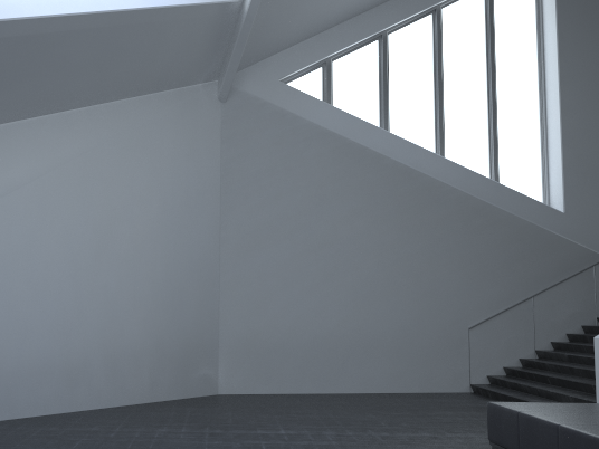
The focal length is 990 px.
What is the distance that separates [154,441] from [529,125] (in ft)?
43.8

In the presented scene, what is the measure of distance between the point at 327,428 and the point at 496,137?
10171 millimetres

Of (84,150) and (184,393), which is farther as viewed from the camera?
(184,393)

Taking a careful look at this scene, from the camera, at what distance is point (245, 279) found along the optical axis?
1904cm

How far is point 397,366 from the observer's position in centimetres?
2001

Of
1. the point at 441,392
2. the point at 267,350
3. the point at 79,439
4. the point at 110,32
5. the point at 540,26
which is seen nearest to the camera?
the point at 79,439

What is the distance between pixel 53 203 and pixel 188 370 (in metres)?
4.62

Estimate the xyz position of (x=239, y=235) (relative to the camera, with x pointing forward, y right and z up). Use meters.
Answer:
(19.06, -1.15, -0.20)

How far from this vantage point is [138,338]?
1645 centimetres

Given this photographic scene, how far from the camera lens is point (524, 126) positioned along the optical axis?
73.0ft

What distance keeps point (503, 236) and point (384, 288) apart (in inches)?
115

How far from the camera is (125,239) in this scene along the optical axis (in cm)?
1623

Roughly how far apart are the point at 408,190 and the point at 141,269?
6347 mm

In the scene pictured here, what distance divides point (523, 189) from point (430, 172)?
2.62m

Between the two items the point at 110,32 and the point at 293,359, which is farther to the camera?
the point at 293,359

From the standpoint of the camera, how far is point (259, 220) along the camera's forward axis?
19234 millimetres

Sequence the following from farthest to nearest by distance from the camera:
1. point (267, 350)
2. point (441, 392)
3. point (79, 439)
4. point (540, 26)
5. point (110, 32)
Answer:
point (540, 26) > point (441, 392) > point (267, 350) > point (110, 32) > point (79, 439)

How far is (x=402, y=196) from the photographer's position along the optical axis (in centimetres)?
2037

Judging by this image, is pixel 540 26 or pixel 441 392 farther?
pixel 540 26

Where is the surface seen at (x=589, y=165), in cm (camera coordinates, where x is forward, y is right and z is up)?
(2202, 619, 128)

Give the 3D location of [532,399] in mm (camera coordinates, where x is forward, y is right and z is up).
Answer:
(17199, 3844, -2893)

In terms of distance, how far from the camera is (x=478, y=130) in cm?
2183

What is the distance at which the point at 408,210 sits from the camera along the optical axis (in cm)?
2038
